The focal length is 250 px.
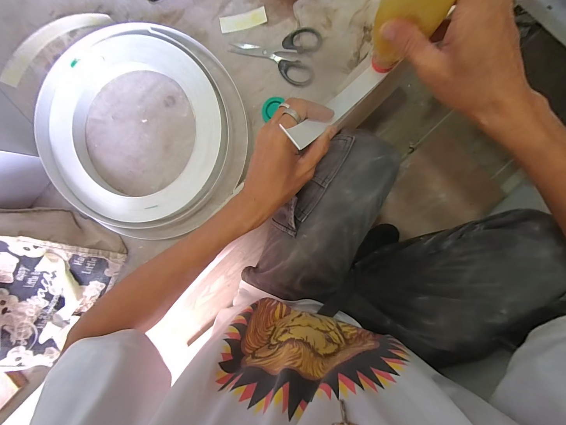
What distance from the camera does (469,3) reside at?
18.1cm

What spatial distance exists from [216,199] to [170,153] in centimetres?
10.0

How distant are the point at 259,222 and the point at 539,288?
31.4 centimetres

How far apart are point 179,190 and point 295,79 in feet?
0.76

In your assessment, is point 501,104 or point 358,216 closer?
point 501,104

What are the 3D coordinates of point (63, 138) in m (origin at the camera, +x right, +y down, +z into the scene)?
(-0.326, -0.110, 0.369)

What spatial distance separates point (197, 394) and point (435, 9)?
1.241 feet

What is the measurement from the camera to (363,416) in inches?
7.41

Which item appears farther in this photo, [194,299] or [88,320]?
[194,299]

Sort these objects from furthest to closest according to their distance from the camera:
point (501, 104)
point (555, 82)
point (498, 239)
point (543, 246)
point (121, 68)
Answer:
point (555, 82) → point (121, 68) → point (498, 239) → point (543, 246) → point (501, 104)

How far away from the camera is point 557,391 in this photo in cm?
19.7

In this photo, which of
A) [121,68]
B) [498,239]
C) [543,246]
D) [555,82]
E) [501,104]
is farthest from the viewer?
[555,82]

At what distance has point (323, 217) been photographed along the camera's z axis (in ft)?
1.15

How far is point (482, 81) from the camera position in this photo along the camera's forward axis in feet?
0.66

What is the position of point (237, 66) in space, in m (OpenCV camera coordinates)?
(-0.068, -0.216, 0.367)

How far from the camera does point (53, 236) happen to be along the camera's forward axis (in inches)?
13.03

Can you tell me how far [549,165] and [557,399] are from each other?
0.611 feet

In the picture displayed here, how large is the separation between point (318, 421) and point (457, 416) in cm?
10.8

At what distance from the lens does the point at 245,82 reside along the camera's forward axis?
0.36 metres

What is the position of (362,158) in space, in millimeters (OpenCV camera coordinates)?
(104, -70, 321)

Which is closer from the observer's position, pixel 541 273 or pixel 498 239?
pixel 541 273

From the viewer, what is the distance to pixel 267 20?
359 millimetres

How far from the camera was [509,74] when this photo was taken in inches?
7.75
